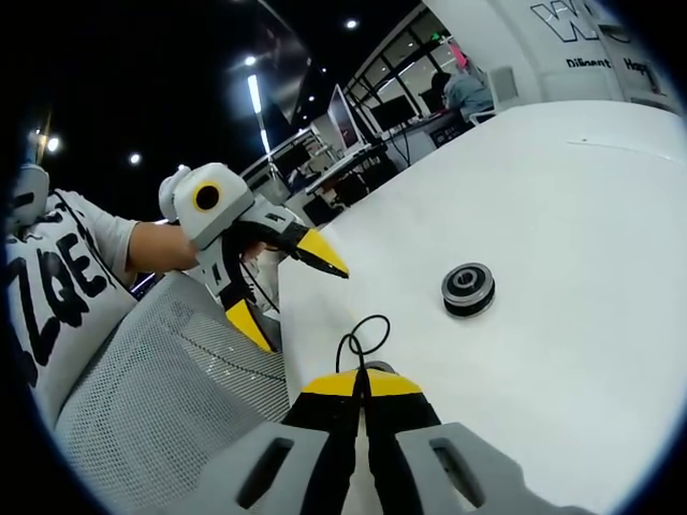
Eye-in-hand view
The camera is separated from the spot at column 474, row 189 by 29.4 centimeters.
The camera sees the spot at column 346, row 423 at a depth of 6.0 centimeters.
The depth of the spot at column 375, row 202 is 51.8 centimeters.
From the spot at column 346, row 423 to the spot at column 392, row 380 it is 3.6 centimeters.
The spot at column 454, row 340 has a depth from the camera of 14.3 centimeters.
Seen from the camera, the spot at column 481, row 229 lies at a depth of 21.9 centimeters.
Of the two, the spot at column 392, row 380 and the spot at column 469, row 289, the one nearest the camera is the spot at column 392, row 380.
